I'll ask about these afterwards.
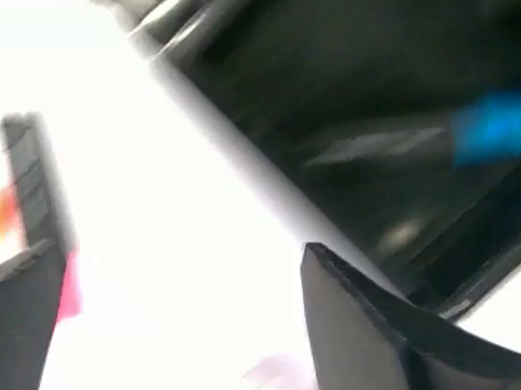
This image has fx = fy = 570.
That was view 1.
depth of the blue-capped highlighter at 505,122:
262 mm
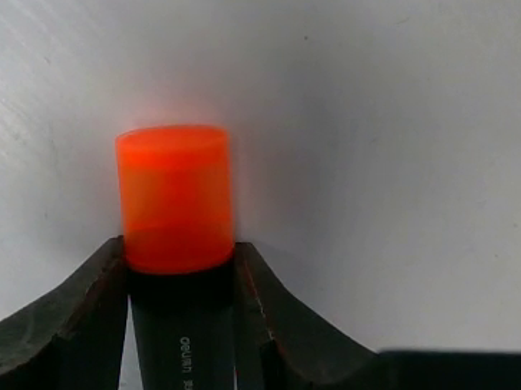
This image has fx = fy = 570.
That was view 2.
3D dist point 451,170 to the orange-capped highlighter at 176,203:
73 mm
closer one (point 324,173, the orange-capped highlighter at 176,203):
the orange-capped highlighter at 176,203
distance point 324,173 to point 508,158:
49 mm
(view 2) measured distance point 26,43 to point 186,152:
46 mm
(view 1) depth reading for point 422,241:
276 mm
